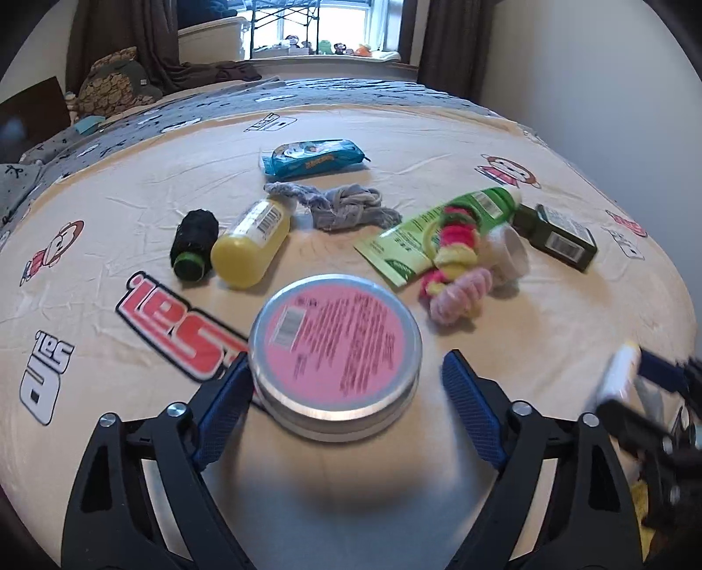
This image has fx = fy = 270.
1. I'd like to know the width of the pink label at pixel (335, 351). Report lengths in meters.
0.051 m
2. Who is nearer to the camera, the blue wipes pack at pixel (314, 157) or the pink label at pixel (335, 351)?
The pink label
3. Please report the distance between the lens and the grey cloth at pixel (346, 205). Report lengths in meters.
0.175 m
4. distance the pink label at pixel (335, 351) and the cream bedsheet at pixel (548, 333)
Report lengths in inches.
5.1 in
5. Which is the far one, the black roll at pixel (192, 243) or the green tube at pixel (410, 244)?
The green tube
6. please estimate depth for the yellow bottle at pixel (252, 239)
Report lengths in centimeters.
12.9 cm
